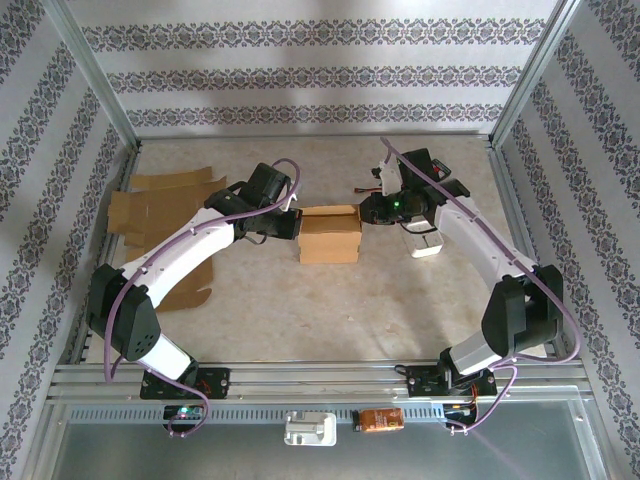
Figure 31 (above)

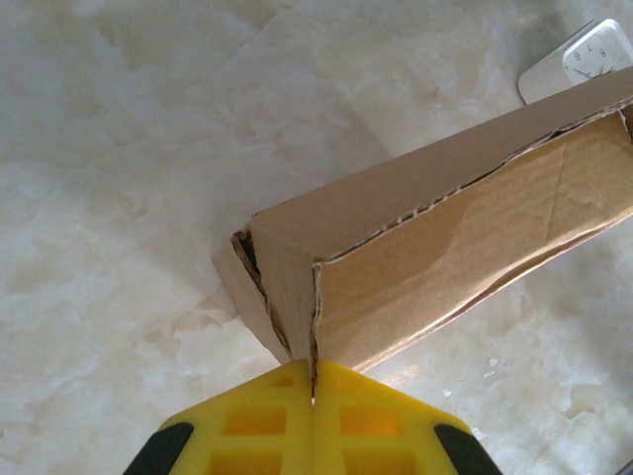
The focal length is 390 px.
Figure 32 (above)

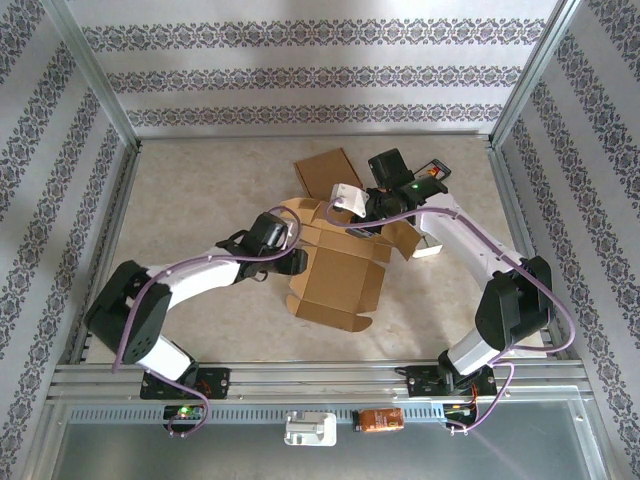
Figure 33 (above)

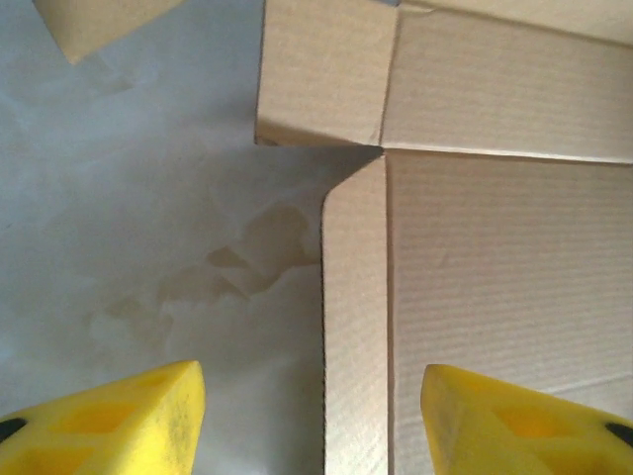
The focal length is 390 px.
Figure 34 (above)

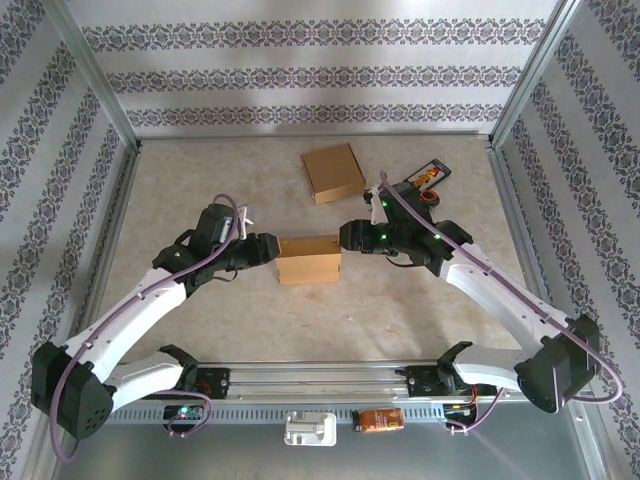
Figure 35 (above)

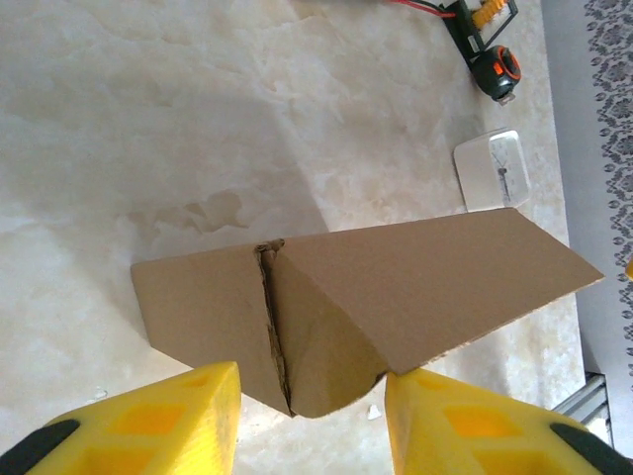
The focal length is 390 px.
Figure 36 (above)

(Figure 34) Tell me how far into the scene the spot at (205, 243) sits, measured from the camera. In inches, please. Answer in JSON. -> {"answer_in": 5.4}
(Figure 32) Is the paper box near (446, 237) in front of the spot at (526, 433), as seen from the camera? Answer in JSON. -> {"answer": true}
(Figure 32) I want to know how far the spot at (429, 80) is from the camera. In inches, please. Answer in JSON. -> {"answer_in": 12.1}
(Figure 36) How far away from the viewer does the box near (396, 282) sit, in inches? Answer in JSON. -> {"answer_in": 4.7}
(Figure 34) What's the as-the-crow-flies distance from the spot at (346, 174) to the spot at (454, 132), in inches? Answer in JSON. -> {"answer_in": 1.7}
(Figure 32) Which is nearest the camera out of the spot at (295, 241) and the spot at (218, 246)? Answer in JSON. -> {"answer": "spot at (295, 241)"}
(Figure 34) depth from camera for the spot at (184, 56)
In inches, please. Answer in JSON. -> {"answer_in": 5.6}
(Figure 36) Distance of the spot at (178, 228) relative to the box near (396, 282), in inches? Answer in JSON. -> {"answer_in": 6.7}
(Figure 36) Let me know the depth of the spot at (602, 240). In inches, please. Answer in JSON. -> {"answer_in": 25.1}
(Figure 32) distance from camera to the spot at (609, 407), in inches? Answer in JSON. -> {"answer_in": 13.3}
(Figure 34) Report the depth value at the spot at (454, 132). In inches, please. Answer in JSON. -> {"answer_in": 5.5}
